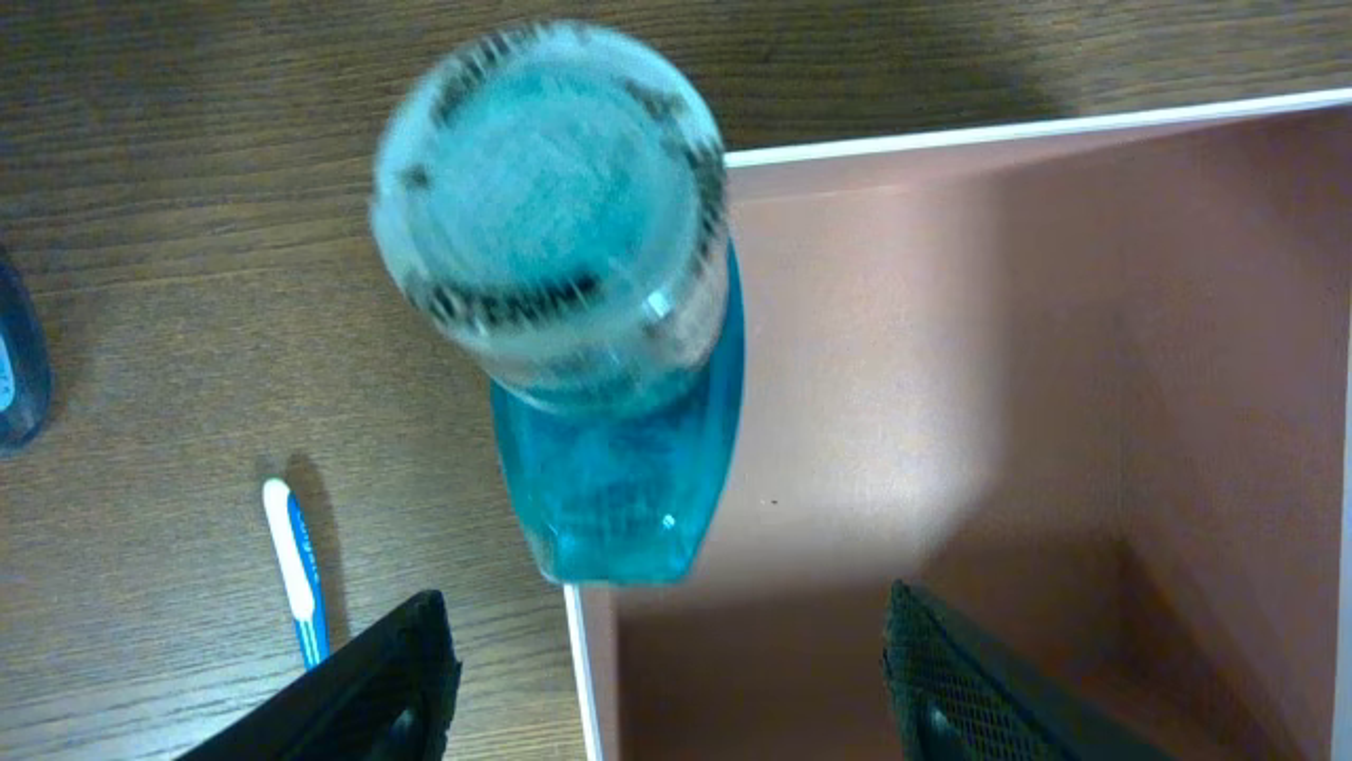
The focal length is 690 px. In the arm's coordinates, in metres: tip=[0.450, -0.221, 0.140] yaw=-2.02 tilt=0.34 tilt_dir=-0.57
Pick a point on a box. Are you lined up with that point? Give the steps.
Box: at (1044, 415)
Where the gripper would land: (658, 428)
Offset right in the image ~ 0.138 m
Offset up in the image ~ 0.006 m
Image right, in the arm's axes = (cos(yaw), sin(yaw)) = (cos(-2.02), sin(-2.02)) = (-0.434, -0.901)
Image up, in the arm's axes = (-sin(yaw), cos(yaw)) = (0.901, -0.434)
Move = offset right * image right + offset up * image up = 0.138 * (-0.434, -0.901) + 0.006 * (0.901, -0.434) = (-0.054, -0.127) m
Goal = tip + move = (0.450, -0.221) + (-0.054, -0.127) = (0.396, -0.348) m
Distance to move = sqrt((-0.054)**2 + (-0.127)**2) = 0.138 m
Lined up (within 0.02 m)? 0.138 >= 0.02, so no
